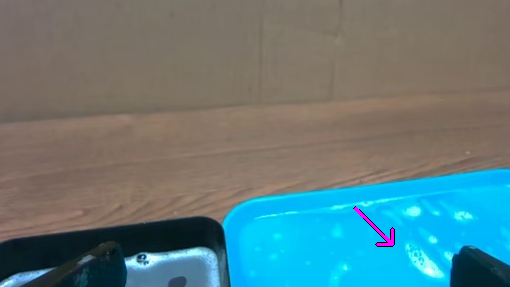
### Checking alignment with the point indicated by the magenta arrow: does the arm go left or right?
right

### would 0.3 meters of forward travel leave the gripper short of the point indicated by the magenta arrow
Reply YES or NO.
NO

